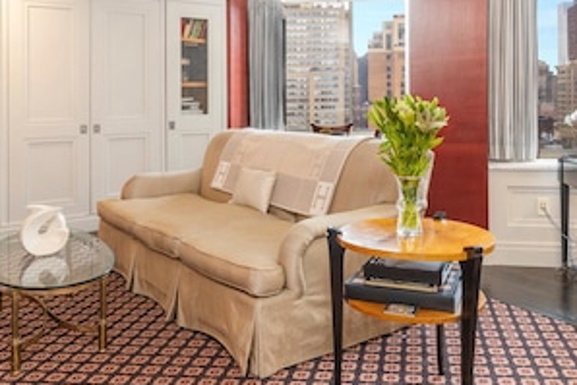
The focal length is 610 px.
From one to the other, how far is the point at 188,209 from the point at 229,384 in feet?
4.52

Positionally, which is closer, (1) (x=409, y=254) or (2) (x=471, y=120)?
(1) (x=409, y=254)

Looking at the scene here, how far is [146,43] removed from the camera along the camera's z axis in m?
5.58

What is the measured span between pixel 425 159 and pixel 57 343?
6.52 ft

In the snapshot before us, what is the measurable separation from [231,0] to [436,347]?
4793 millimetres

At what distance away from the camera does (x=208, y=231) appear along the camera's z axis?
329 cm

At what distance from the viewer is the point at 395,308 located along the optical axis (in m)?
2.41

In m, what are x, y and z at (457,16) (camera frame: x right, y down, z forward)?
(1.15, -1.20, 4.00)

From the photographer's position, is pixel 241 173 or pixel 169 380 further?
pixel 241 173

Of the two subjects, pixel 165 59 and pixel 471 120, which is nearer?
pixel 471 120

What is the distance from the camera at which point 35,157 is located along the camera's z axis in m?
5.13

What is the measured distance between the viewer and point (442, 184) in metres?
4.14

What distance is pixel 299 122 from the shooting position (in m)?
6.90

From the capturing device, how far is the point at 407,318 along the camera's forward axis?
2.35 m

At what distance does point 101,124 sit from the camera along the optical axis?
544cm

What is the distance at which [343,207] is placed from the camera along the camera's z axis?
3.33m

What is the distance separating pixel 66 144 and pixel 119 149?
48 cm

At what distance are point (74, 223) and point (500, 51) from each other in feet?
12.4

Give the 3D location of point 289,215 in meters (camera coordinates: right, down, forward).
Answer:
(0.01, 0.12, 3.56)

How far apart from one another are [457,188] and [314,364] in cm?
181

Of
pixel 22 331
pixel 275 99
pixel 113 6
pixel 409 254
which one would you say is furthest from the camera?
pixel 275 99

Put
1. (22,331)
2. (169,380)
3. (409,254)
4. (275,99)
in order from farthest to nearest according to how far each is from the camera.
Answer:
(275,99)
(22,331)
(169,380)
(409,254)

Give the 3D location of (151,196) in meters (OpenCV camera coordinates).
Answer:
(-0.94, 0.01, 4.24)
